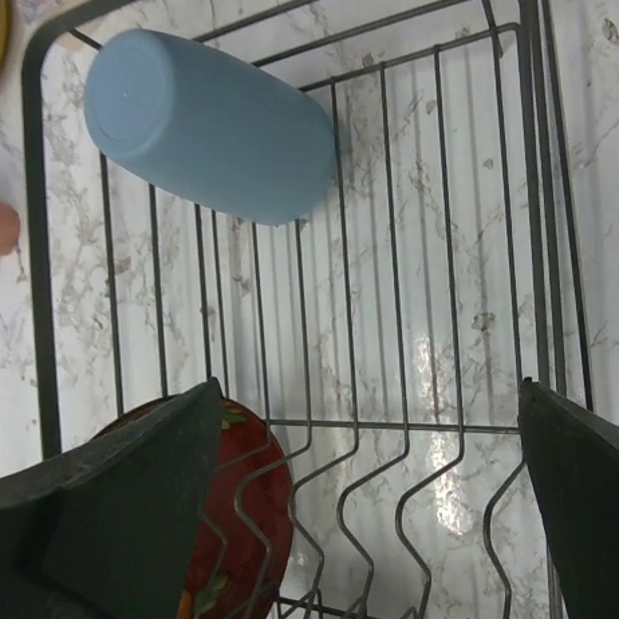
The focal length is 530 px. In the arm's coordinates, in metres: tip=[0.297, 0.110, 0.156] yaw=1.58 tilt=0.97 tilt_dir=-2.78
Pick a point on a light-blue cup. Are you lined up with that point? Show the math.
Light-blue cup: pixel (188, 117)
Where the gripper would land if lowered vertically: (493, 366)
Offset right in the picture ≈ -0.087 m
Offset up in the picture ≈ 0.103 m
Picture right, in the arm's axes = (cos(yaw), sin(yaw)) = (cos(1.58), sin(1.58)) = (-0.009, 1.000)
Picture up, in the arm's axes = (-sin(yaw), cos(yaw)) = (-1.000, -0.009)
Move = offset right · picture right + offset up · picture up = -0.087 · (-0.009, 1.000) + 0.103 · (-1.000, -0.009) = (-0.102, -0.088) m
Goal = tip + move = (0.297, 0.110) + (-0.102, -0.088) = (0.195, 0.022) m
Length of the move = √((-0.102)² + (-0.088)²) = 0.135 m
Lined up (within 0.02 m)? 0.135 ≥ 0.02, so no
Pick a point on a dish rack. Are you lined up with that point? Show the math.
Dish rack: pixel (421, 237)
Where the gripper would land if lowered vertically: (493, 366)
Offset right in the picture ≈ -0.038 m
Offset up in the picture ≈ 0.070 m
Picture right, in the arm's axes = (cos(yaw), sin(yaw)) = (cos(1.58), sin(1.58)) = (-0.009, 1.000)
Picture up, in the arm's axes = (-sin(yaw), cos(yaw)) = (-1.000, -0.009)
Move = offset right · picture right + offset up · picture up = -0.038 · (-0.009, 1.000) + 0.070 · (-1.000, -0.009) = (-0.070, -0.039) m
Goal = tip + move = (0.297, 0.110) + (-0.070, -0.039) = (0.227, 0.071) m
Length of the move = √((-0.070)² + (-0.039)²) = 0.080 m
Lined up (within 0.02 m)? 0.080 ≥ 0.02, so no
